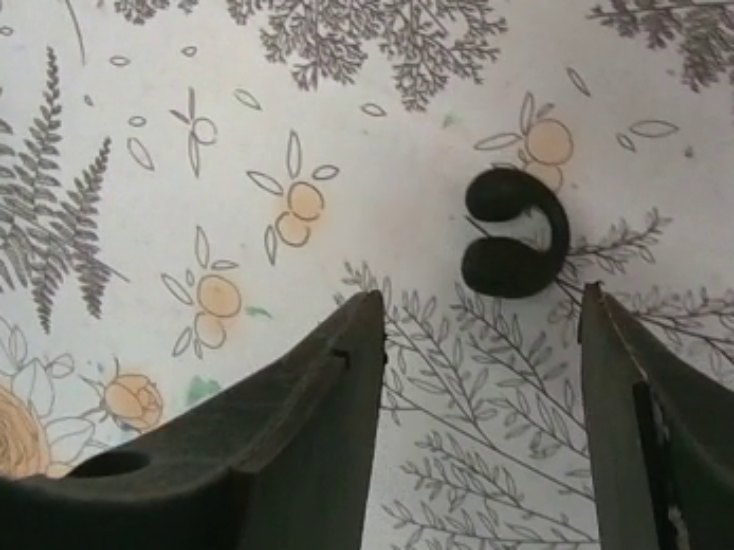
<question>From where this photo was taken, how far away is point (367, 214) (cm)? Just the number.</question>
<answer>19.3</answer>
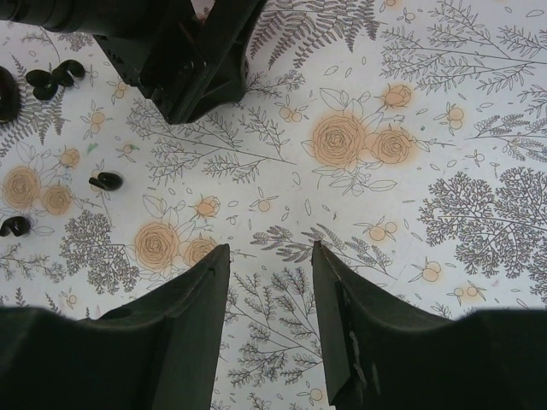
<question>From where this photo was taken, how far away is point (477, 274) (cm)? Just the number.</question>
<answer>23.9</answer>
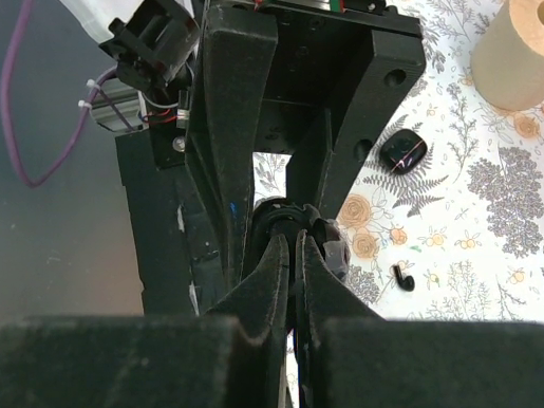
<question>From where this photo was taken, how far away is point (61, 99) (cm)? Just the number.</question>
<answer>52.9</answer>
